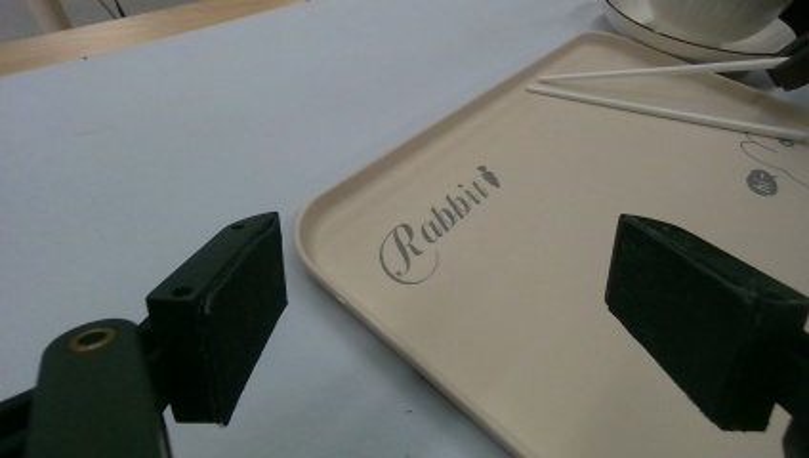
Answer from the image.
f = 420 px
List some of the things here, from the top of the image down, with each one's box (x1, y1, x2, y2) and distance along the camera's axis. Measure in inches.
- white saucer: [605, 0, 796, 61]; 15.1 in
- beige tray: [296, 34, 809, 458]; 8.5 in
- white chopstick: [538, 57, 788, 82]; 13.2 in
- white chopstick: [525, 84, 809, 143]; 12.6 in

